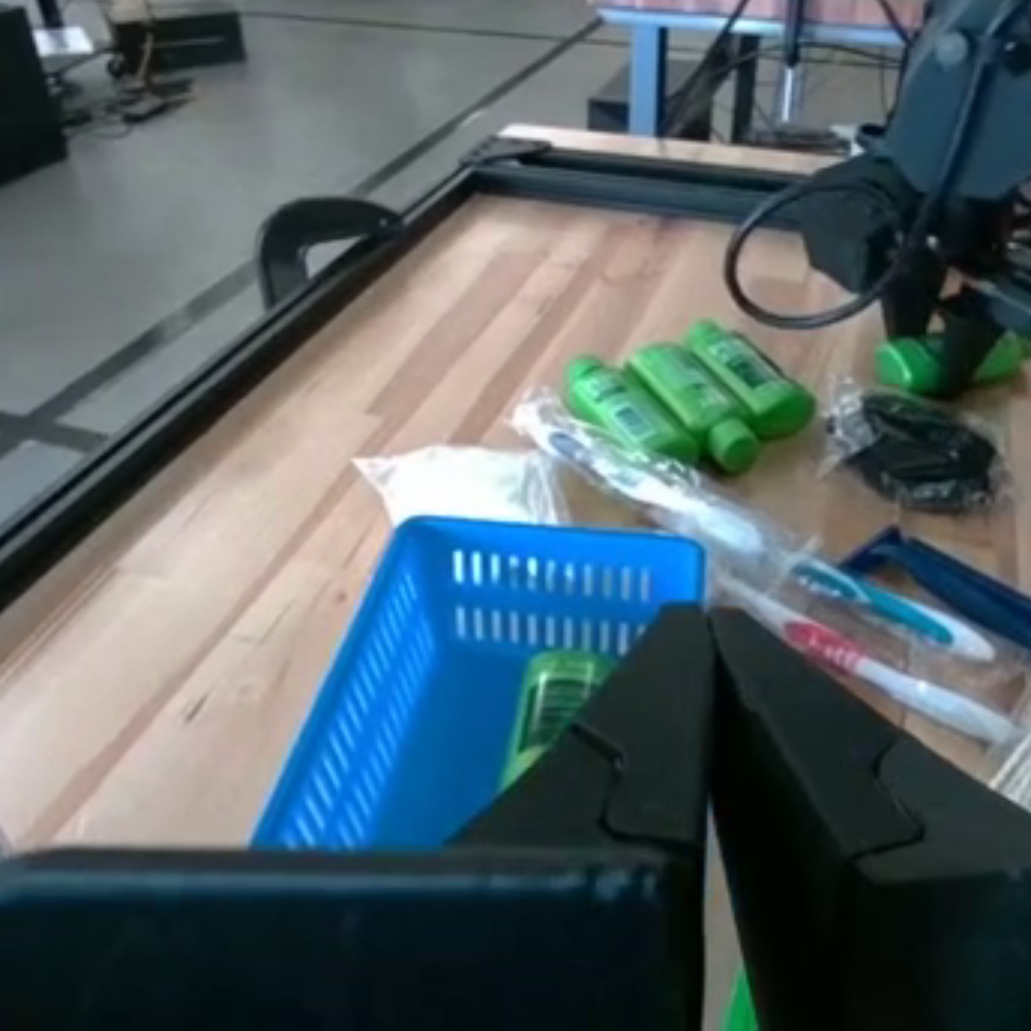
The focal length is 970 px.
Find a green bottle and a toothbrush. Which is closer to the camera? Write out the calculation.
Green bottle: pixel (780, 406), depth ≈ 50.0 cm
Toothbrush: pixel (975, 726), depth ≈ 35.4 cm
Compare the depths: 35.4 < 50.0
Closer: toothbrush
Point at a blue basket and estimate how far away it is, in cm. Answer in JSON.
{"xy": [496, 591], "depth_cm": 37.1}
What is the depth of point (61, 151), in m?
3.658
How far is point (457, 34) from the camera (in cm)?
535.7
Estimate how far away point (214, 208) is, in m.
3.331
